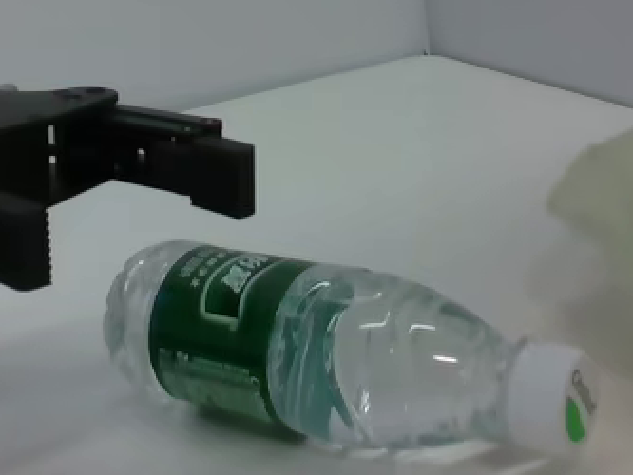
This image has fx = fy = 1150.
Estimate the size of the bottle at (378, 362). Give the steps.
Actual span ≈ 17.8 cm
Edge pixels: (109, 303), (595, 411)
Span in pixels = √((595 − 109)² + (411 − 303)²) = 498 px
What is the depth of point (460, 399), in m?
0.356
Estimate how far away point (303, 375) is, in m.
0.374
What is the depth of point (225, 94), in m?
0.881
